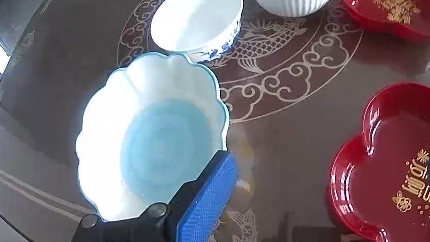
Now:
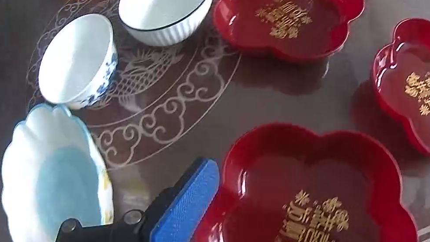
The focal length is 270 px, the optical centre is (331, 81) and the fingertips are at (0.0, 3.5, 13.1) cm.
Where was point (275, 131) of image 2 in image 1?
[408, 90]
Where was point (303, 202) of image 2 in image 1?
[424, 160]
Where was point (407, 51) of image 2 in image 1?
out of view
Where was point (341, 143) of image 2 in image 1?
out of view
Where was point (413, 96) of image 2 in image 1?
out of view
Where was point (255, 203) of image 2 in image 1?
[381, 158]
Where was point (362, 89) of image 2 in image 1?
out of view
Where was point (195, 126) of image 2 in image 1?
[320, 89]
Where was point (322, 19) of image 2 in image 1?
[429, 10]
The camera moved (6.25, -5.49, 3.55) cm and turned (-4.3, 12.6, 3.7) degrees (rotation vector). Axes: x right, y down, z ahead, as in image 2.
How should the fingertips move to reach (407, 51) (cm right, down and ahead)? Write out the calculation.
In image 1: out of view, so can't triangulate
Depth by eye ≈ 33.7 cm
Right of the camera ≈ 9.9 cm
Down from the camera ≈ -3.7 cm
From the fingertips = (right, down, depth) − fingertips = (9.9, -3.7, 33.7) − (0.0, 3.5, 13.1) = (9.9, -7.2, 20.6) cm
Would closing now pinch that exact spot? no
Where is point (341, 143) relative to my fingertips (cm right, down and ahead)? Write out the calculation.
In image 1: out of view, so can't triangulate
Depth by eye ≈ 22.7 cm
Right of the camera = (x − centre x) × depth ÷ focal length = (341 − 331) × 22.7 ÷ 270 = 0.8 cm
Down from the camera = (y − centre y) × depth ÷ focal length = (143 − 81) × 22.7 ÷ 270 = 5.2 cm
From the fingertips = (right, down, depth) − fingertips = (0.8, 5.2, 22.7) − (0.0, 3.5, 13.1) = (0.8, 1.7, 9.6) cm
Would closing now pinch that exact spot? no
